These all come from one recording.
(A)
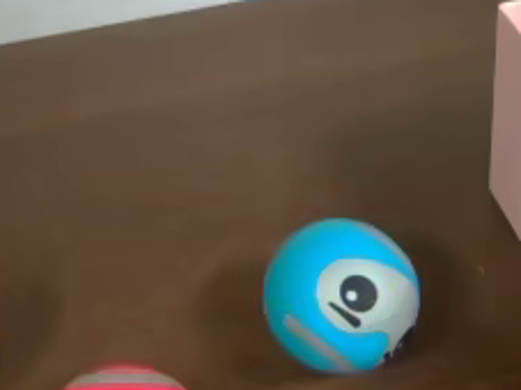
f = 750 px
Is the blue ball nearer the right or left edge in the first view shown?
right
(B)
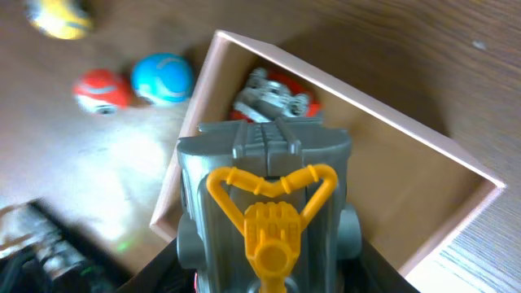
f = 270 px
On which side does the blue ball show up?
left
